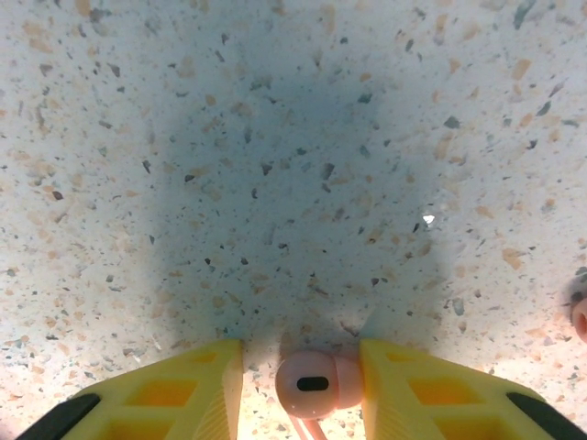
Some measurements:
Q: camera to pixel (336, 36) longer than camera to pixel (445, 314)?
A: no
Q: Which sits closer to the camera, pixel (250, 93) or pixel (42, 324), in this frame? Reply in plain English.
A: I'd say pixel (250, 93).
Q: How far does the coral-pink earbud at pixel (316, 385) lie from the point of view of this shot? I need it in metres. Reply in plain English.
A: Somewhere near 0.082 m.
